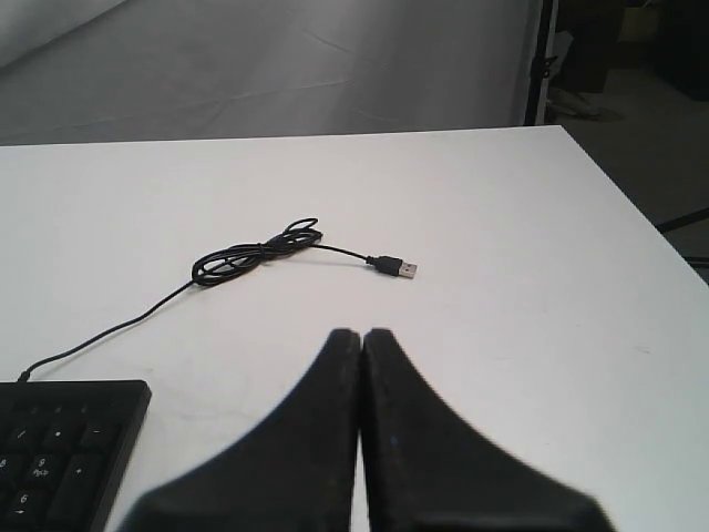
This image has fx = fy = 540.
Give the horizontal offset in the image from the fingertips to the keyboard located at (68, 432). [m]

About 0.148 m left, I think.

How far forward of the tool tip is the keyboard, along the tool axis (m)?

0.134 m along the approach axis.

